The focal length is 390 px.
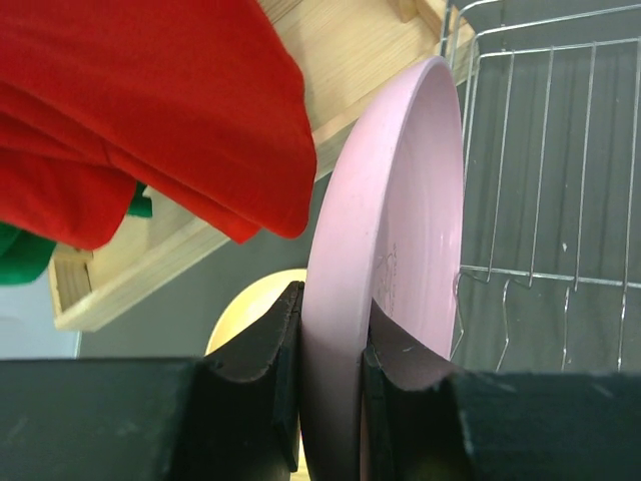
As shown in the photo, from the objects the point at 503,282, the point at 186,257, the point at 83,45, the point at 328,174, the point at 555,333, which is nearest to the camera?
the point at 83,45

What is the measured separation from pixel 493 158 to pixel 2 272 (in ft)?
1.350

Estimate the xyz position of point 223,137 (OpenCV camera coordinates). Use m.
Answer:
(-0.063, -0.064, 0.242)

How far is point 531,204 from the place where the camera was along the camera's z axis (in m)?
0.330

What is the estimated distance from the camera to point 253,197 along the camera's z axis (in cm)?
27.1

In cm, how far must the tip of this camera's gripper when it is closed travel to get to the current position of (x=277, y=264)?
28.0

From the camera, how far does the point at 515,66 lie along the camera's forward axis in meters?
0.358

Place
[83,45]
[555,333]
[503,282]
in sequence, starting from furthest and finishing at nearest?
[503,282], [555,333], [83,45]

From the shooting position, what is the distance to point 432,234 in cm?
22.9

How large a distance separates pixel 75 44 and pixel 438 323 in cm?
23.7

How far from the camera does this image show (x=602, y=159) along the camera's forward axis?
314 millimetres

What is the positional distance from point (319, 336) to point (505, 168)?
312 mm

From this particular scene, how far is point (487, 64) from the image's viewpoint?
14.55 inches

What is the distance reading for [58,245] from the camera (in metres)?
0.519

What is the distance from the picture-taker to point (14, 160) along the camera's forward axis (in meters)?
0.209

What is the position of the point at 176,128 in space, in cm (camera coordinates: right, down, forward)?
(-8.0, -6.1, 21.0)

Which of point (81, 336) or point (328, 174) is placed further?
point (81, 336)

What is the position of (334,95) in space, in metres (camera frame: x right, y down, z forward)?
(0.009, -0.161, 0.432)

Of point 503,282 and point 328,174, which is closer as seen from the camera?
point 503,282

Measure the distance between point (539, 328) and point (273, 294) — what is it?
239 millimetres

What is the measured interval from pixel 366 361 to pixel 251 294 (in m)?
0.330

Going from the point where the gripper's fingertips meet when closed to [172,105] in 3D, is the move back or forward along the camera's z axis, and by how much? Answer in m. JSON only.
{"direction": "forward", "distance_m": 0.059}

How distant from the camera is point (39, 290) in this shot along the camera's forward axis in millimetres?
558

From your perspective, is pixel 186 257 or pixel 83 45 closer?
pixel 83 45

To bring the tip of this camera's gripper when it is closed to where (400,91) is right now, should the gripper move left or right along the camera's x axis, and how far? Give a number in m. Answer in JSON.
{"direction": "right", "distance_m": 0.021}

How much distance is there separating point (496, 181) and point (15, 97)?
33.7 centimetres

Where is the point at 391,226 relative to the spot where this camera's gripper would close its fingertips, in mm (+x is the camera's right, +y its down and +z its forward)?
(31, -26, 43)
